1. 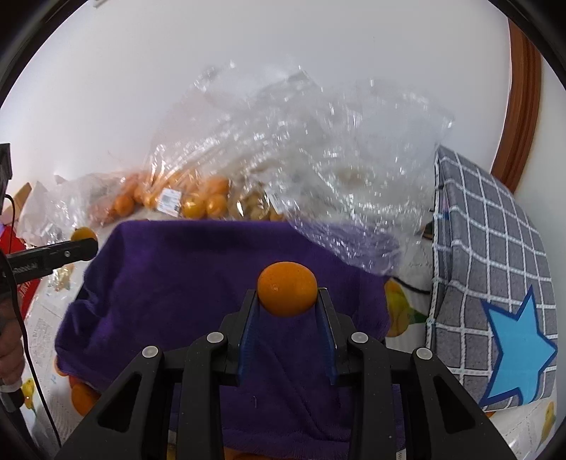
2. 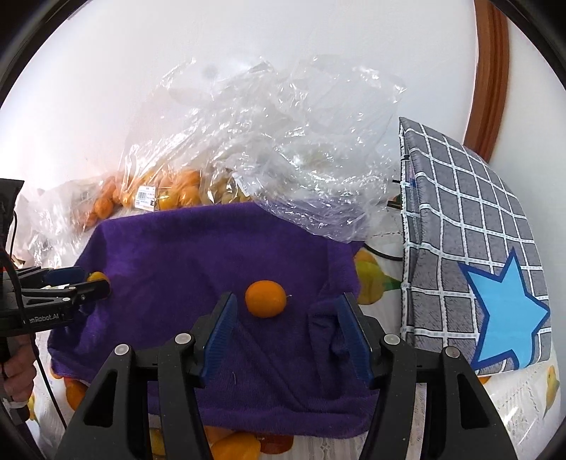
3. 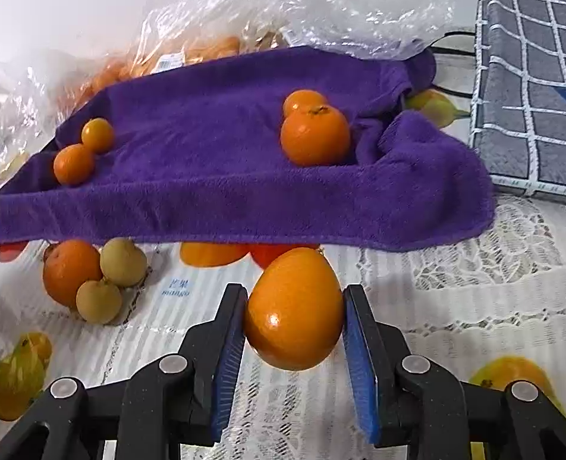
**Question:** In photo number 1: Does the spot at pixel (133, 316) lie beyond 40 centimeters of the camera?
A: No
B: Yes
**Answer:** A: No

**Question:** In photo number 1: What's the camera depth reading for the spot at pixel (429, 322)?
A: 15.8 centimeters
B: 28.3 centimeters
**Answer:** A: 15.8 centimeters

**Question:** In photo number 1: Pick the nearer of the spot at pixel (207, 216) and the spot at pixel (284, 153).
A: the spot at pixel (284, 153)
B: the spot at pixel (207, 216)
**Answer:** A: the spot at pixel (284, 153)

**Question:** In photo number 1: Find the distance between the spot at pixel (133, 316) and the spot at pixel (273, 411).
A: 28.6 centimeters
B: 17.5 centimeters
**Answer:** B: 17.5 centimeters

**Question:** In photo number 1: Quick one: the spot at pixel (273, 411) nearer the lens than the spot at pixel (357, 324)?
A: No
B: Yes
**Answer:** B: Yes

